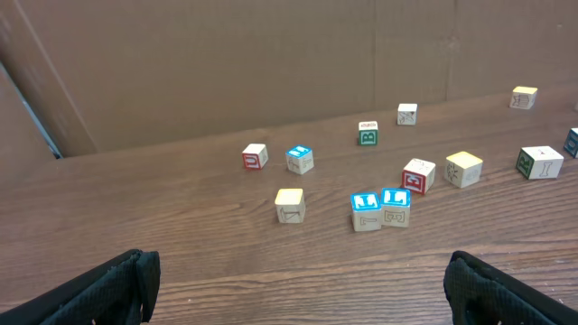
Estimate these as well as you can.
- Could you tell me the width of the white cube at <300, 154>? Answer in a sentence.
- The white cube at <300, 154> is roughly 39 mm across.
- Say the depth of the blue-faced cube at <368, 217>. Answer in a sentence.
- The blue-faced cube at <368, 217> sits 313 mm from the camera.
- The blue-faced cube at <368, 217> less wide than 10 mm? True or false?
- false
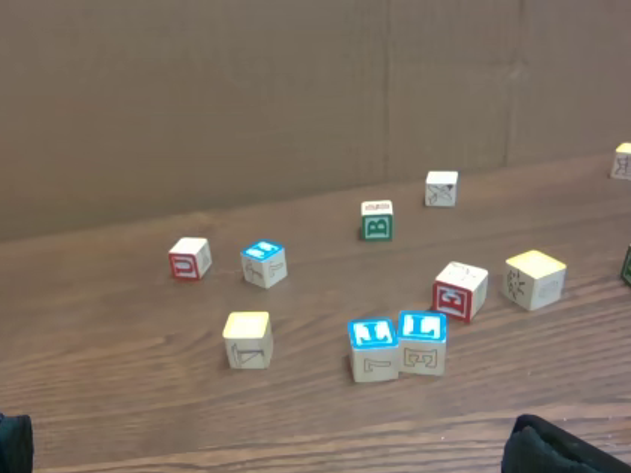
- Say the depth of the white cube at <248, 333>. Answer in a sentence.
- The white cube at <248, 333> sits 340 mm from the camera.
